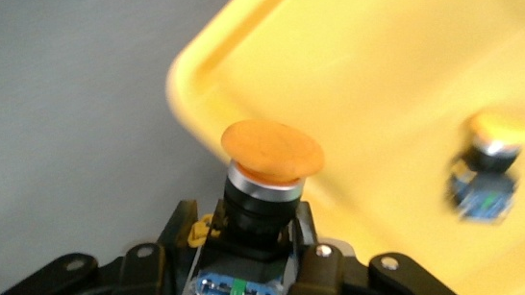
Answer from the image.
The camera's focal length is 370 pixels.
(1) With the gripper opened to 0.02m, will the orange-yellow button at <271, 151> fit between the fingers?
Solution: nope
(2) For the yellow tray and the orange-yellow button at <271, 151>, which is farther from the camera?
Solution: The yellow tray is the farther one.
